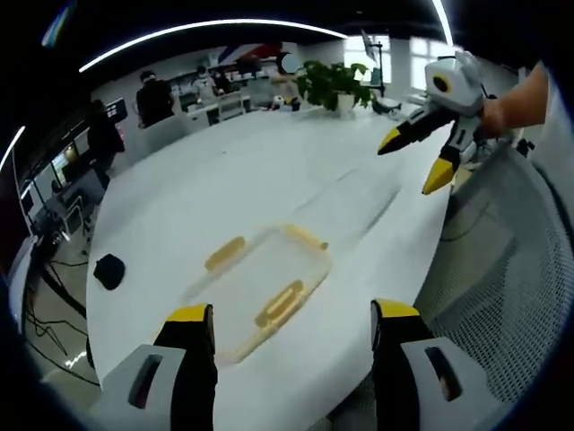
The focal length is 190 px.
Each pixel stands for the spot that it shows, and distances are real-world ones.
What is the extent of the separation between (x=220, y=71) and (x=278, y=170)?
4.63 m

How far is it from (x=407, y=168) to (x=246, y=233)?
38.4 centimetres

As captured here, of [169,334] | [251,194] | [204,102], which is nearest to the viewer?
[169,334]

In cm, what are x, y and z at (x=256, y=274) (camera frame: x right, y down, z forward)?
(-4.3, 7.2, 22.5)

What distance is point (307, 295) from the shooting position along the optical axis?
19.3 cm

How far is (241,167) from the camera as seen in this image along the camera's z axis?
1.494ft

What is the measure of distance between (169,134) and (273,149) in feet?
2.48

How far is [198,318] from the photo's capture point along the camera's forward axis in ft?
0.27

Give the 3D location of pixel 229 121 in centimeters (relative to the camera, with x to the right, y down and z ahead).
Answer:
(-37.8, -56.5, 100.1)

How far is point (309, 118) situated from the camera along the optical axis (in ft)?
2.63

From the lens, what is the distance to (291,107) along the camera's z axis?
95.4 centimetres

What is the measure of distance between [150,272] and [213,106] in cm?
291.2

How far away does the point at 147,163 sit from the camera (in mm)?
688

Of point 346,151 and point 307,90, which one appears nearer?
point 346,151

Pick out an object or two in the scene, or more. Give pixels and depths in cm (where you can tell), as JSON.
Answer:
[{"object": "smooth white oval desk", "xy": [224, 189], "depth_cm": 38.8}, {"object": "clear plastic container", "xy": [260, 283]}]

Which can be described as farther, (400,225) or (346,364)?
(400,225)

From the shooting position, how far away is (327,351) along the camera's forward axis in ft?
0.48

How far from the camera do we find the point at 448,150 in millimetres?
159
